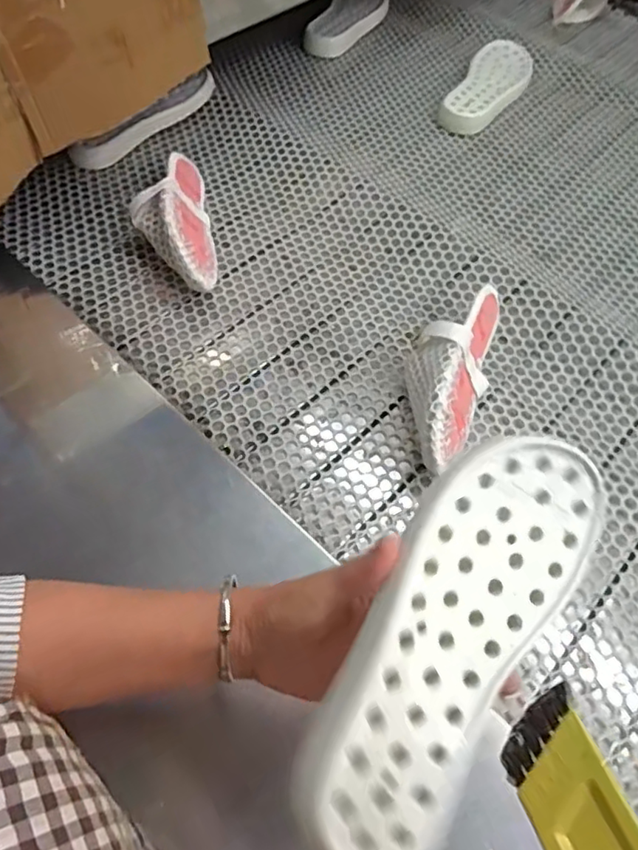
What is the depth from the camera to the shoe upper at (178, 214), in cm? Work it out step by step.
Edges: (134, 196), (217, 281)
Real span across the line of sight ≈ 14.1 cm
Span in the image = √((217 − 134)² + (281 − 196)²) = 119 px
Focal length ≈ 590 px
Distance from the camera = focal length × real span ÷ span in the image = 590 × 14.1 ÷ 119 = 69.9 cm
